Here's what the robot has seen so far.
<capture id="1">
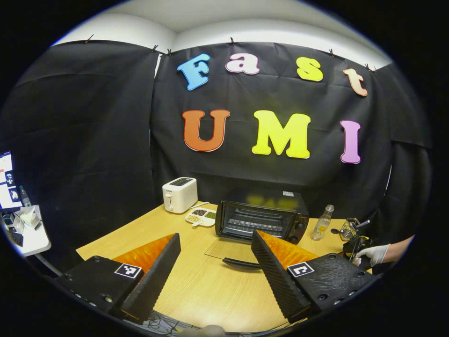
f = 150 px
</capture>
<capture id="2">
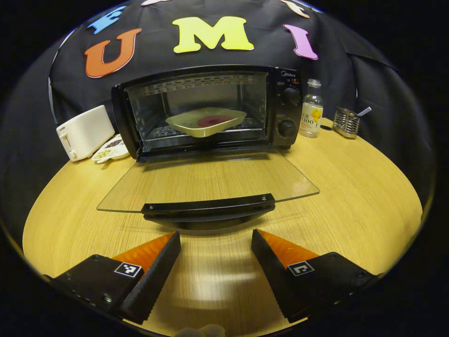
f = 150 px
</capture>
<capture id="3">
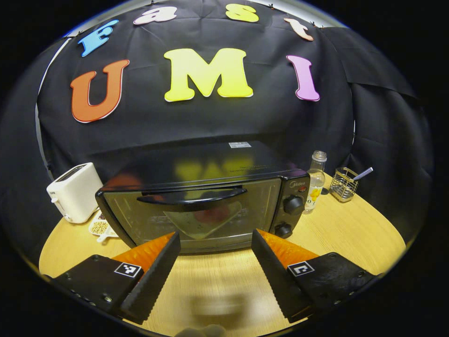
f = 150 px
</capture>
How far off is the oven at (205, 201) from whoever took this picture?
About 155 mm.
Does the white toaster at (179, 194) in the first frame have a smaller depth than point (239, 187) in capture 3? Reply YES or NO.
NO.
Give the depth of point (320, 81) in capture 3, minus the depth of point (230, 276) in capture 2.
397 mm.
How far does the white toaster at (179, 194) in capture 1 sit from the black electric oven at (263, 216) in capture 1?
About 396 mm.
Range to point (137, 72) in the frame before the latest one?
About 385 mm.
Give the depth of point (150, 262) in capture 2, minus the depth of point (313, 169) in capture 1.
-639 mm.
